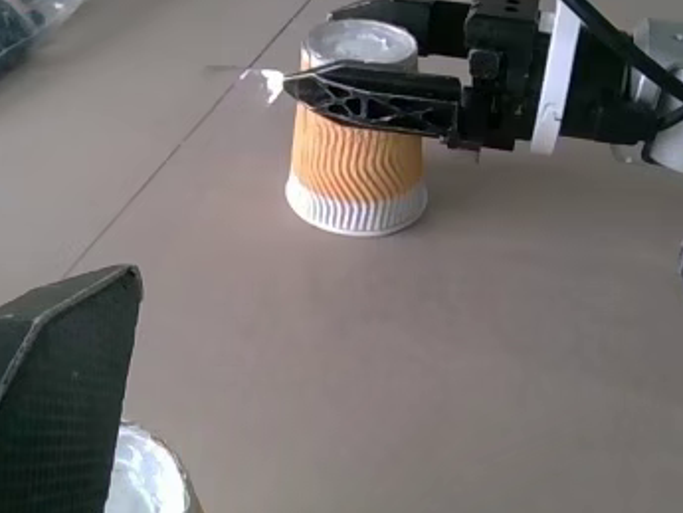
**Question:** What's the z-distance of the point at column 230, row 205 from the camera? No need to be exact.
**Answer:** ~0.41 m

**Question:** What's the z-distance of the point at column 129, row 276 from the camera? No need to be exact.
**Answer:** ~0.10 m

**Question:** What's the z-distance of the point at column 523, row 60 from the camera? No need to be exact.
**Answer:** ~0.31 m

